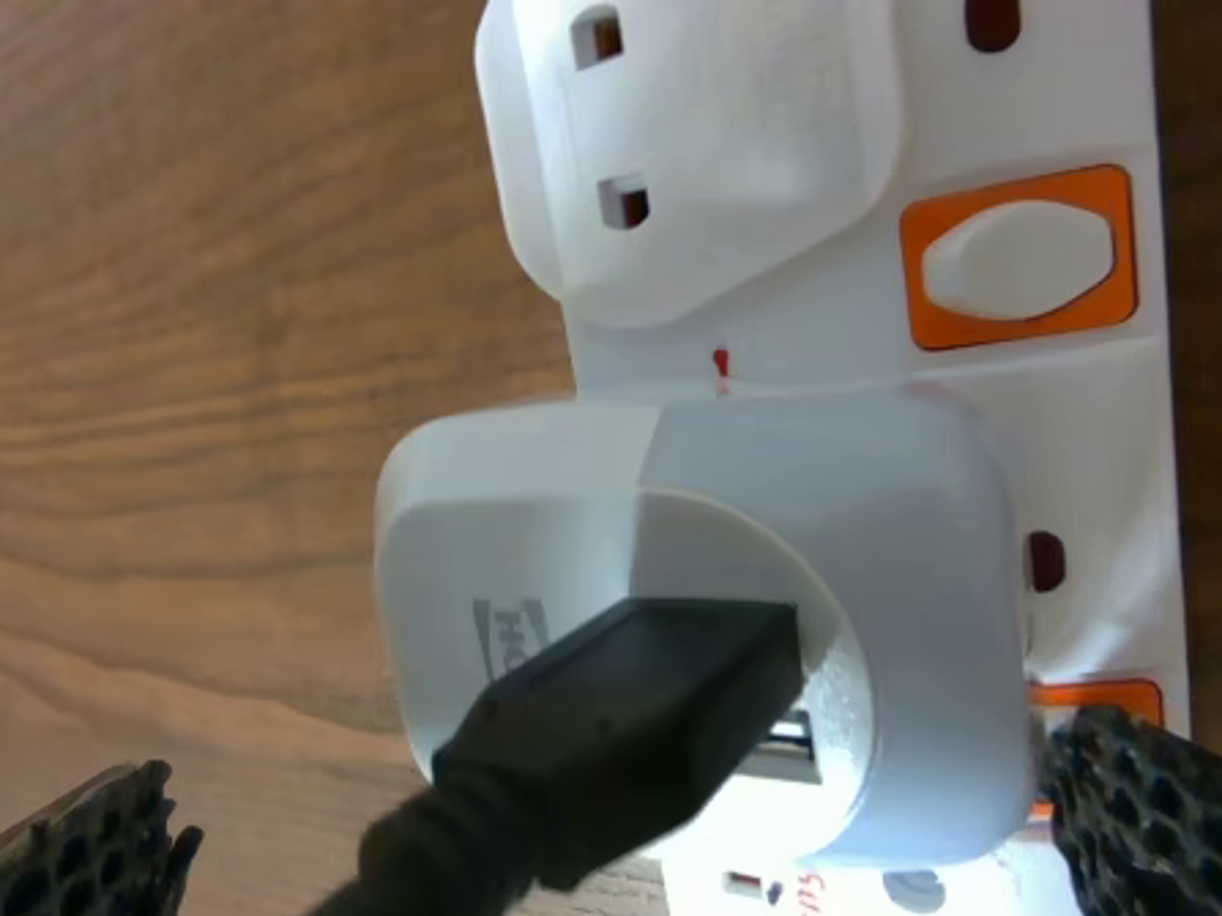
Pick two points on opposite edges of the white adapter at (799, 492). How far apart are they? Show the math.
True size: about 8.2 cm
Edges: (381, 492), (1174, 492)
Size in pixels = 1174 - 381 = 793 px
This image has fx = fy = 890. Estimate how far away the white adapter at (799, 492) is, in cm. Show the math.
Depth = focal length * true size / size in pixels = 890 * 8.2 / 793 = 9.2 cm
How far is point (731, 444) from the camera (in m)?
0.077
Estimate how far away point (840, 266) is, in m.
0.092
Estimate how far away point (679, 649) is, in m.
0.065
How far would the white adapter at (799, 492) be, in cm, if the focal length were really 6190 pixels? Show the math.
Depth = focal length * true size / size in pixels = 6190 * 8.2 / 793 = 64.0 cm
